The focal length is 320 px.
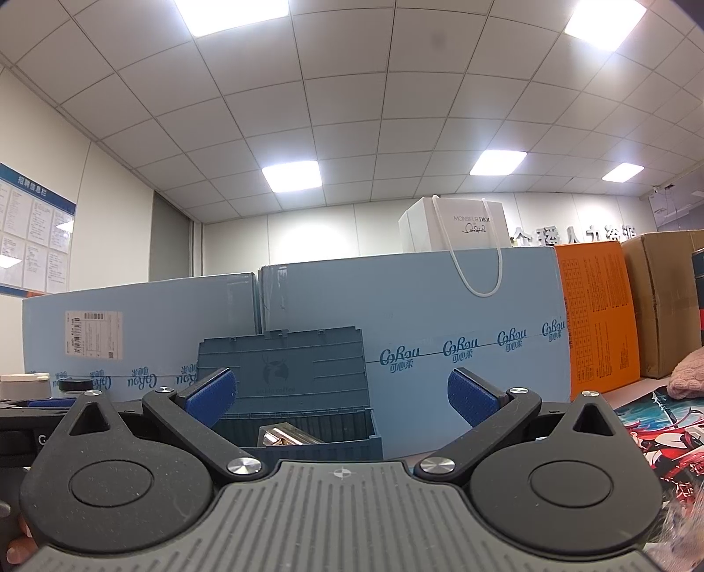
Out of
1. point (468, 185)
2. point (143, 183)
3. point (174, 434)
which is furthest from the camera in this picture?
point (468, 185)

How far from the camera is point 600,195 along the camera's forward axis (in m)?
4.029

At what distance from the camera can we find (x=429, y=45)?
164.4cm

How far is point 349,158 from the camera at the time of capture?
3.154 meters

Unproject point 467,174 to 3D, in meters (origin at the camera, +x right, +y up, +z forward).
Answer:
(1.561, 1.445, 3.629)

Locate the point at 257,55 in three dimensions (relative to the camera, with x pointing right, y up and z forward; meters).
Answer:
(-0.520, 1.500, 1.644)

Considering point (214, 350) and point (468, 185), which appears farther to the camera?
point (468, 185)

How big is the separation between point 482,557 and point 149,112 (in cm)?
279.1

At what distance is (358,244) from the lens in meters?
4.208

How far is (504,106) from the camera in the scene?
2.273 metres

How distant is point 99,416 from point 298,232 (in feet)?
14.222

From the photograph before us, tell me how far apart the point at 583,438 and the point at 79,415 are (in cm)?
12.6

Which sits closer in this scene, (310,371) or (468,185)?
(310,371)

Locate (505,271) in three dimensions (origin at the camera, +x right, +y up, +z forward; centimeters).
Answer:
(24.5, 3.1, 44.1)

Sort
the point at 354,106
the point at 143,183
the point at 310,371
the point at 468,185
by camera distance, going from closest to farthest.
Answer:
the point at 310,371
the point at 354,106
the point at 143,183
the point at 468,185

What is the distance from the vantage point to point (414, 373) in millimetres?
410

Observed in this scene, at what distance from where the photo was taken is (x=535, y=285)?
44.1 centimetres

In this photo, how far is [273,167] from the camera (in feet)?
10.356

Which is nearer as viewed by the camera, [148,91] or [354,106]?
[148,91]

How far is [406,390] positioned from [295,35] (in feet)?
6.677

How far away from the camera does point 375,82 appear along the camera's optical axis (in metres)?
2.033

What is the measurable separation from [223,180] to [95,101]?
1.760m

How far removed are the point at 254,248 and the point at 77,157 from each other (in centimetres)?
267.7
